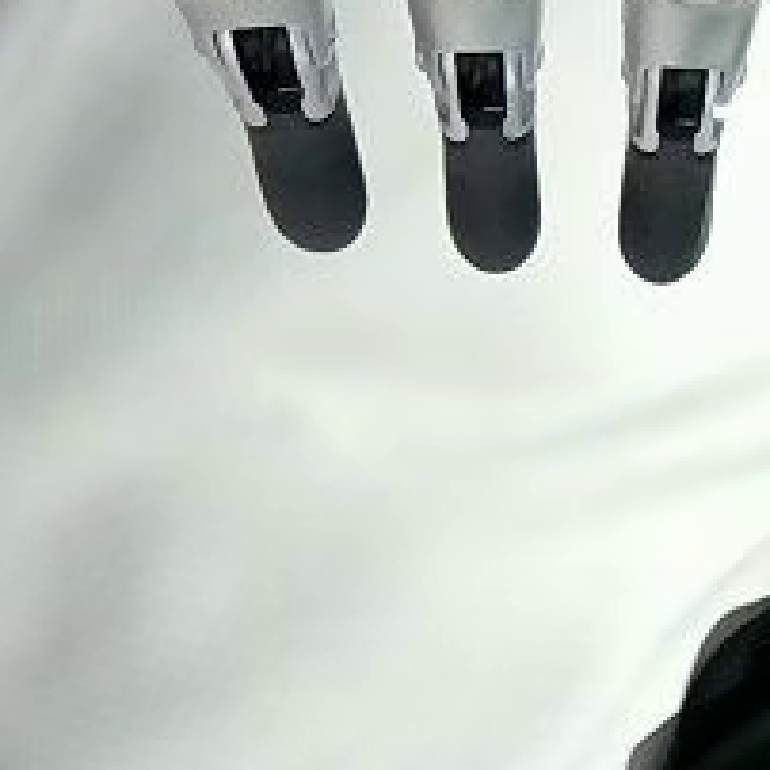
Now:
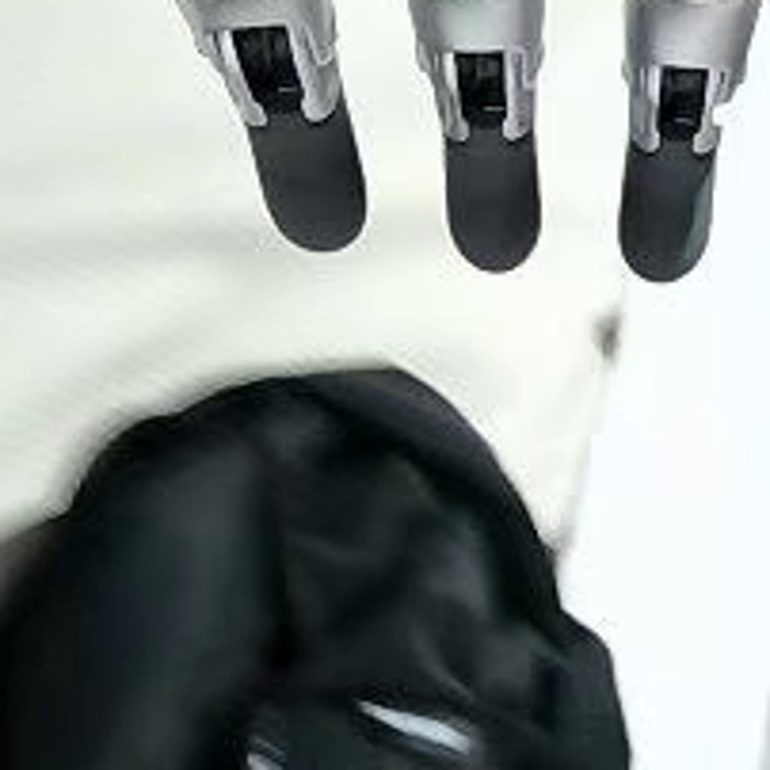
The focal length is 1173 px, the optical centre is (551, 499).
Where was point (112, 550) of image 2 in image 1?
[767, 758]
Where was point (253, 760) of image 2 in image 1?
out of view
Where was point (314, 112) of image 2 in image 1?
on the gripper
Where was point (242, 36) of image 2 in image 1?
on the gripper
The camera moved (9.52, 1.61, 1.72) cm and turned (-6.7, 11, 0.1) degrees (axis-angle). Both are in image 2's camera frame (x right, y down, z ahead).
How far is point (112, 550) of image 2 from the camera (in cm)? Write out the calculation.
Match in image 1: (767, 758)
Lens distortion: small
Without the rotation = (767, 758) rotated by (6.7, -11, -0.1) degrees = (538, 614)
Shift in x = 538 - 112 = 426 px
Pixels from centre = 538 - 551 = -13 px
Depth = (focal length · move right - pixels from centre · move ahead) / shift = (1173 · 9.52 - (-13) · 1.72) / 426 = (11166.96 - (-22.36)) / 426 = 11189.32 / 426 = 26.3 cm
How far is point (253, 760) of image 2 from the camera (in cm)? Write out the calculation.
Match in image 1: out of view, so can't triangulate
Depth ≈ 29.5 cm
